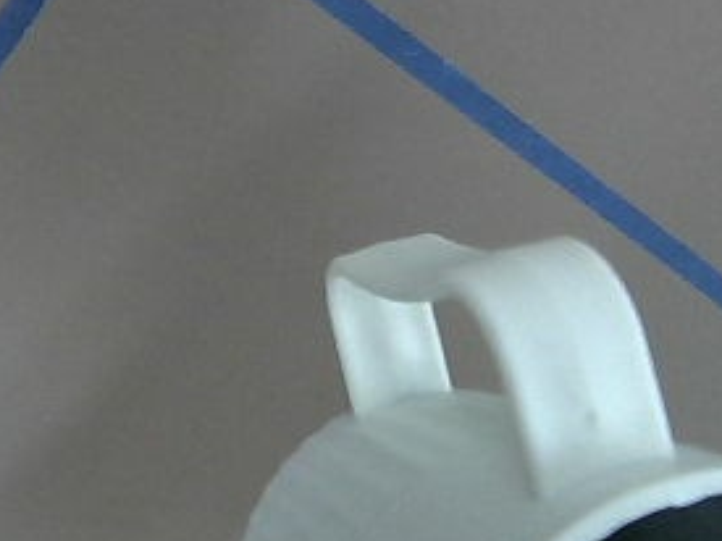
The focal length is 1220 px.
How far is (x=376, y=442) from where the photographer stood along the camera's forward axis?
0.672 feet

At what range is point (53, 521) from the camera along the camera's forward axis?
0.42m

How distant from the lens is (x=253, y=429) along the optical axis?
433 mm

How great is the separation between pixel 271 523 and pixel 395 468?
0.091 ft

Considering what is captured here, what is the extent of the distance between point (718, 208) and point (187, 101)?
208 mm

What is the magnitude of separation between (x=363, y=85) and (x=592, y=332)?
209 mm

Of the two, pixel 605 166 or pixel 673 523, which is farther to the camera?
pixel 605 166

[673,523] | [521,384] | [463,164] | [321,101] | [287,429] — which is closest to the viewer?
[521,384]

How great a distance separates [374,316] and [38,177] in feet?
0.56

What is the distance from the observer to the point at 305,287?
0.41m

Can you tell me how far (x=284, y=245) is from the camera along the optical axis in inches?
15.67

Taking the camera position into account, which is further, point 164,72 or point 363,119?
point 363,119

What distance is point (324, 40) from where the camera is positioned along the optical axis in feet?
1.20

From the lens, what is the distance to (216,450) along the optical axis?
0.43m

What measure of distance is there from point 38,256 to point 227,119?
0.07 metres

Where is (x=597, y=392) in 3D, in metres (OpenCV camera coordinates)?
(0.033, 0.017, 0.180)

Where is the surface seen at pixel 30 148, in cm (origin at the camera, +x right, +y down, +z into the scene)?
(-9.6, -3.6, 34.6)

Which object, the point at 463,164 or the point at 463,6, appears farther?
the point at 463,164

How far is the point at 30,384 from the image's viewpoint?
1.271ft

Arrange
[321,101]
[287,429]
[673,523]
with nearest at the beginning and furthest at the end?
[673,523], [321,101], [287,429]

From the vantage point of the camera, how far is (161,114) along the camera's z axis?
357 millimetres

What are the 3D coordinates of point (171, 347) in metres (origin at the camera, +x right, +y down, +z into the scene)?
(-0.062, 0.026, 0.402)
